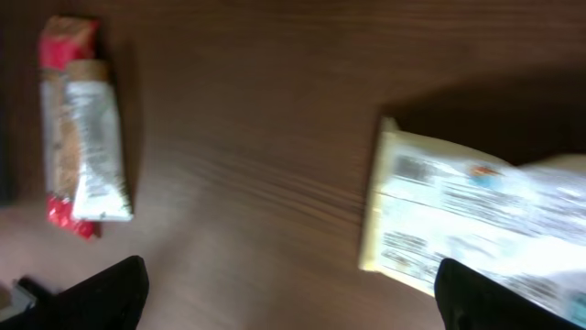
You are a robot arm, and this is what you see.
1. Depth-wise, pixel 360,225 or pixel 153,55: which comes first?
Pixel 360,225.
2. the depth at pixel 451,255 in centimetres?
~21.4 centimetres.
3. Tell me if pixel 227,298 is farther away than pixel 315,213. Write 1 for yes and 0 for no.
1
